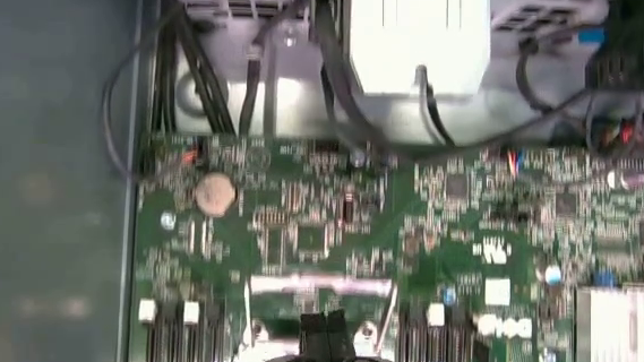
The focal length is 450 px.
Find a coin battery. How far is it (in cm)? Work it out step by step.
Position in the image: (216, 195)
Edges: (199, 209), (230, 178)
Span in the image = √((230 − 199)² + (209 − 178)²) = 44 px
True span ≈ 2.2 cm
Depth = focal length × true span ÷ span in the image = 450 × 2.2 ÷ 44 = 22.5 cm
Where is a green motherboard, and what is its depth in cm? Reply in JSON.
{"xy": [312, 213], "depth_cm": 22.8}
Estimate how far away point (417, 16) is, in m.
0.151
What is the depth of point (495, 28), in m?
0.237
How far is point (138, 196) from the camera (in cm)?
22.6
